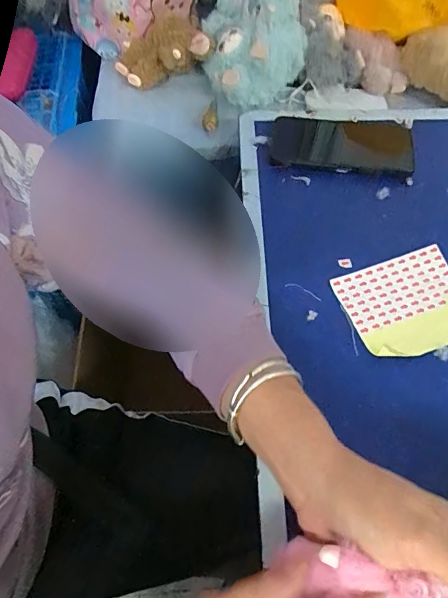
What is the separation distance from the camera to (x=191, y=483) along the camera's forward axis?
0.513 meters

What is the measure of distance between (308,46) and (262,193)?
24.6 centimetres

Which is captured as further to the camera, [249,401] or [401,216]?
[401,216]

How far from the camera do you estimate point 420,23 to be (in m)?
0.586

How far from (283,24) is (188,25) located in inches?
5.41

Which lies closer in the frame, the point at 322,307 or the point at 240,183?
the point at 322,307

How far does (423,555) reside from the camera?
0.739ft

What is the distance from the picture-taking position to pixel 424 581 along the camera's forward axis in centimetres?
22.4

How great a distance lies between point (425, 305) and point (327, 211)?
14.3cm

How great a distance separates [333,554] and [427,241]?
1.084 feet

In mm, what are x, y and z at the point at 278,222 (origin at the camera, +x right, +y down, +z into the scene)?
(59, -83, 470)

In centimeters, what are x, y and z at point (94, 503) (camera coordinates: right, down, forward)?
(-13.6, 21.4, 45.8)

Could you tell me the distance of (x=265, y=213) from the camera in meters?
0.474

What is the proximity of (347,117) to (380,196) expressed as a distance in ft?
0.455

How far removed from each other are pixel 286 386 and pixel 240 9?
561 mm

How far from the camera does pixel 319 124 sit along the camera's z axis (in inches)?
20.90

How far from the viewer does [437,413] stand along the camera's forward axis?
370 mm

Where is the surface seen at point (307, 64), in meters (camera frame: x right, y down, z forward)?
(0.113, -0.317, 0.591)

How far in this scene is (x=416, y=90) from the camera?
2.000ft

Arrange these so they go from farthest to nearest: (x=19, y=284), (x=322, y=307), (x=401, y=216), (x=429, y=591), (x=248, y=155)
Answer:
1. (x=248, y=155)
2. (x=401, y=216)
3. (x=322, y=307)
4. (x=19, y=284)
5. (x=429, y=591)

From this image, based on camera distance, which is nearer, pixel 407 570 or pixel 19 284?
pixel 407 570

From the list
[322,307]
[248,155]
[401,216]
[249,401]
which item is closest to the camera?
[249,401]

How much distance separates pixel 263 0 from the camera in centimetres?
57.6
